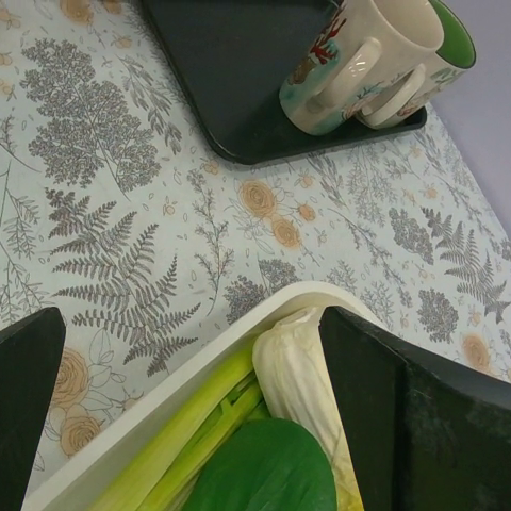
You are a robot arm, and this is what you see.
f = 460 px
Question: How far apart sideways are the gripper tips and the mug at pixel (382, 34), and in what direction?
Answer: right 15.6 centimetres

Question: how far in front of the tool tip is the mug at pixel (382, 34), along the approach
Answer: 30.1 centimetres

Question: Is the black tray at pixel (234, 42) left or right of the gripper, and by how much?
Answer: right 4.5 centimetres

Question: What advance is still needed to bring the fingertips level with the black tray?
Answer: 42.0 centimetres

